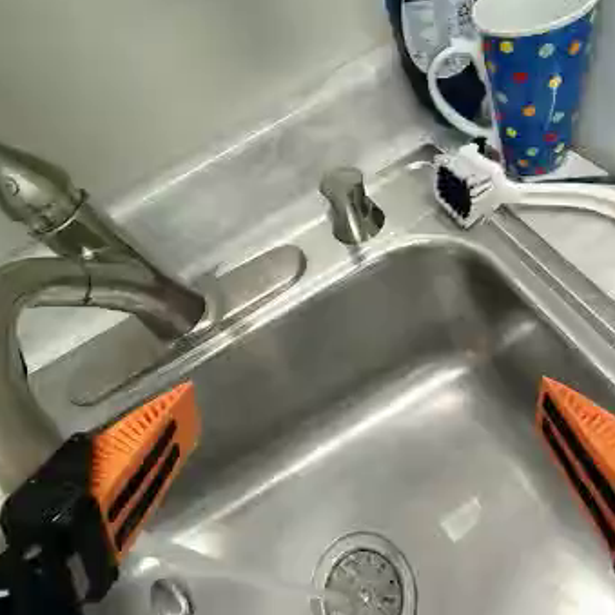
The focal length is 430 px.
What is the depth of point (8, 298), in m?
0.20
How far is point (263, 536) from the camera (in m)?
0.50
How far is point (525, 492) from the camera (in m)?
0.45
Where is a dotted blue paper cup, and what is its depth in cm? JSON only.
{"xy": [534, 20], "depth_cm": 31.2}
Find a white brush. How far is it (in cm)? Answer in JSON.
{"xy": [474, 185], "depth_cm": 36.0}
